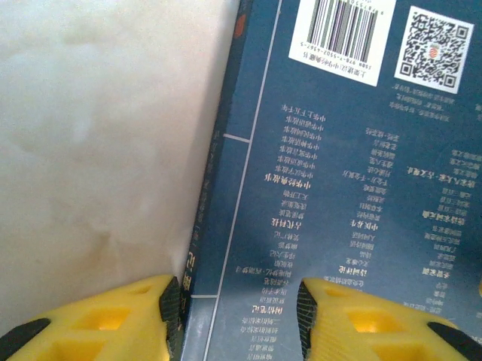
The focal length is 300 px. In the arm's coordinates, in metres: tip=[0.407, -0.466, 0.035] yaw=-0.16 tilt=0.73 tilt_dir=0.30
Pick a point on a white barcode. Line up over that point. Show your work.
White barcode: pixel (339, 30)
Going straight down, the gripper lands at: (238, 290)
Gap right in the picture ≈ 0.031 m
Gap up in the picture ≈ 0.081 m
Picture right, in the arm's axes = (cos(yaw), sin(yaw)) = (cos(-0.16), sin(-0.16)) = (0.987, -0.159)
Picture up, in the arm's axes = (-sin(yaw), cos(yaw)) = (0.159, 0.987)
Move = gap right × picture right + gap up × picture up = 0.031 × (0.987, -0.159) + 0.081 × (0.159, 0.987) = (0.043, 0.075) m
Goal = tip + move = (0.407, -0.466) + (0.043, 0.075) = (0.450, -0.391) m
Length of the move = √(0.043² + 0.075²) = 0.086 m
Lined up to begin with (within 0.02 m)? 0.086 ≥ 0.02, so no
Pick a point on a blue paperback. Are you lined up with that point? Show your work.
Blue paperback: pixel (339, 188)
Going straight down, the gripper lands at: (238, 290)
Gap right in the picture ≈ 0.029 m
Gap up in the picture ≈ 0.032 m
Picture right, in the arm's axes = (cos(yaw), sin(yaw)) = (cos(-0.16), sin(-0.16)) = (0.987, -0.159)
Picture up, in the arm's axes = (-sin(yaw), cos(yaw)) = (0.159, 0.987)
Move = gap right × picture right + gap up × picture up = 0.029 × (0.987, -0.159) + 0.032 × (0.159, 0.987) = (0.034, 0.027) m
Goal = tip + move = (0.407, -0.466) + (0.034, 0.027) = (0.441, -0.439) m
Length of the move = √(0.034² + 0.027²) = 0.043 m
Lined up (within 0.02 m)? 0.043 ≥ 0.02, so no
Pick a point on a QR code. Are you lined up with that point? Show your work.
QR code: pixel (434, 47)
Going straight down, the gripper lands at: (238, 290)
Gap right in the picture ≈ 0.061 m
Gap up in the picture ≈ 0.079 m
Picture right, in the arm's axes = (cos(yaw), sin(yaw)) = (cos(-0.16), sin(-0.16)) = (0.987, -0.159)
Picture up, in the arm's axes = (-sin(yaw), cos(yaw)) = (0.159, 0.987)
Move = gap right × picture right + gap up × picture up = 0.061 × (0.987, -0.159) + 0.079 × (0.159, 0.987) = (0.073, 0.068) m
Goal = tip + move = (0.407, -0.466) + (0.073, 0.068) = (0.480, -0.398) m
Length of the move = √(0.073² + 0.068²) = 0.100 m
Lined up (within 0.02 m)? 0.100 ≥ 0.02, so no
